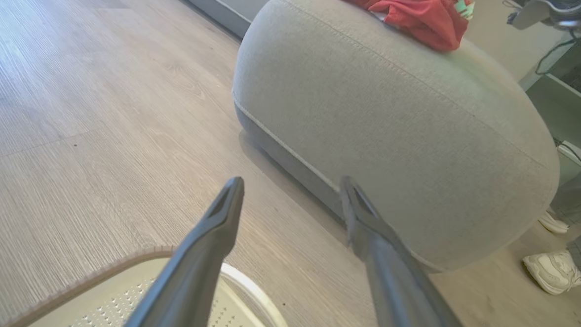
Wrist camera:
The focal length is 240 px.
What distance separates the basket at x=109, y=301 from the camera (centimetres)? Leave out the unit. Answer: 23.5
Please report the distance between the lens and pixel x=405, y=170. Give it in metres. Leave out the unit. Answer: 0.358
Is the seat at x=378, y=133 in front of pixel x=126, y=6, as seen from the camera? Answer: yes
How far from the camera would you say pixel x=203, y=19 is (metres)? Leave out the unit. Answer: 1.085
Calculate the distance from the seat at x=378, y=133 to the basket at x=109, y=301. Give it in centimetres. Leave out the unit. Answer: 37.8
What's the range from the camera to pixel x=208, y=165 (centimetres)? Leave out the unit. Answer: 54.1
